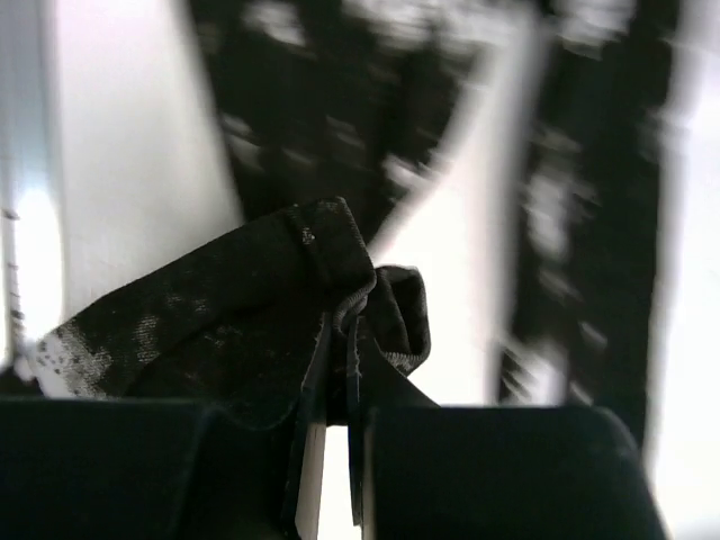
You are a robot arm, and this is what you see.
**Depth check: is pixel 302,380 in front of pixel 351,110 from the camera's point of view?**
yes

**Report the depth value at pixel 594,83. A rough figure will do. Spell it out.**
three hundred twenty-two millimetres

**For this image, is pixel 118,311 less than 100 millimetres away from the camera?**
no

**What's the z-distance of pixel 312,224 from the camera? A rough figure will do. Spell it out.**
one hundred forty-eight millimetres

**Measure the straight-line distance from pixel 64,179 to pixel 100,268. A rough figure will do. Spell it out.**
fifty-four millimetres

